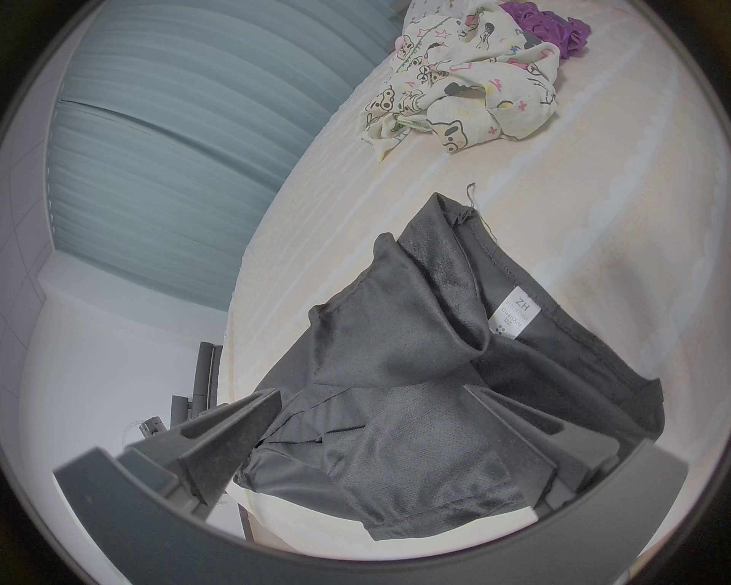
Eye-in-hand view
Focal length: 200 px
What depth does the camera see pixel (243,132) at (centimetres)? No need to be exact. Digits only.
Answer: 94
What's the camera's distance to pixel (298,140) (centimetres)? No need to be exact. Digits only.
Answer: 109
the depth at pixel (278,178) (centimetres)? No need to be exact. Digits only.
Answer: 126
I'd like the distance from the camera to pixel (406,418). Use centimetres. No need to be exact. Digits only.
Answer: 12
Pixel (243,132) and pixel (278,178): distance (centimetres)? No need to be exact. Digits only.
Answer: 41
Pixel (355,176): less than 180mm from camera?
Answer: Nope.
